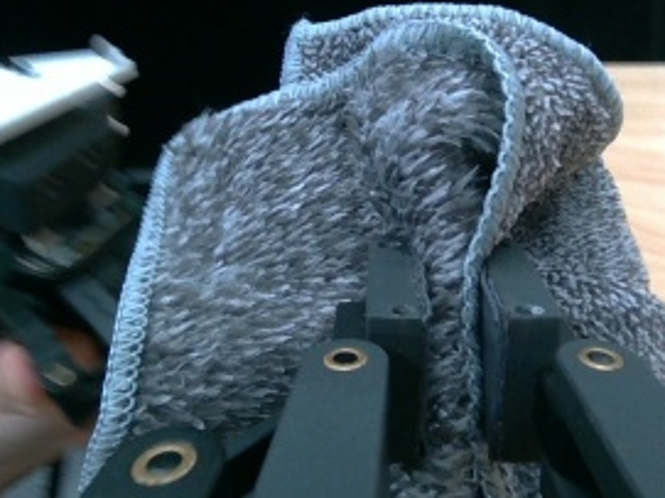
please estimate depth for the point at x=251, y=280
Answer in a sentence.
The camera is separated from the point at x=251, y=280 by 107 millimeters.
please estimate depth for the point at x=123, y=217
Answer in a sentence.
The camera is separated from the point at x=123, y=217 by 202 millimeters.
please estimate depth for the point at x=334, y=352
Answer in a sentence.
The camera is separated from the point at x=334, y=352 by 72 millimeters.
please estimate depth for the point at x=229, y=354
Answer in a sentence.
The camera is separated from the point at x=229, y=354 by 98 millimeters.
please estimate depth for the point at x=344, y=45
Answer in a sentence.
The camera is separated from the point at x=344, y=45 by 132 millimeters.
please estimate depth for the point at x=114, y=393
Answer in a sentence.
The camera is separated from the point at x=114, y=393 by 94 millimeters.
